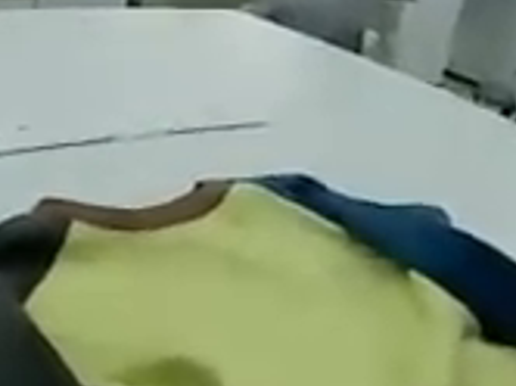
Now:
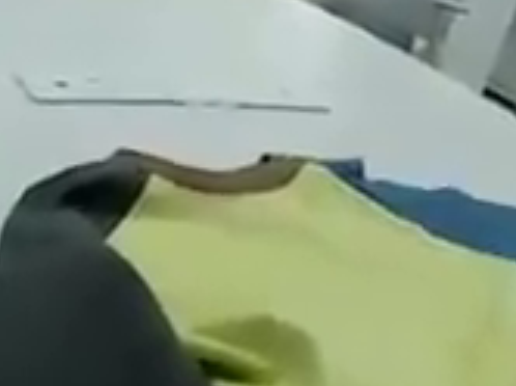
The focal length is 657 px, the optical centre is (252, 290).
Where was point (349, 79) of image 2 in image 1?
[288, 88]
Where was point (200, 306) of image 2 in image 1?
[113, 354]
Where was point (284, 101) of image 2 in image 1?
[219, 121]
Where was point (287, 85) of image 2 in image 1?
[221, 105]
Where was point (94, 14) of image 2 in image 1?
[26, 59]
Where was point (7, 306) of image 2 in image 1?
out of view
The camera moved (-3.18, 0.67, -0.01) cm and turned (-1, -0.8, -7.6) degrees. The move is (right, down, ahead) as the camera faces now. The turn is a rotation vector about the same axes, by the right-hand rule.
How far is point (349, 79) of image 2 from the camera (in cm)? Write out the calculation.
Same point in image 1: (288, 88)
Lens distortion: too large to triangulate
Estimated depth: about 73.6 cm
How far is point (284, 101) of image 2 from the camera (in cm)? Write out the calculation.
Same point in image 1: (219, 121)
Lens distortion: too large to triangulate
Estimated depth: about 58.1 cm
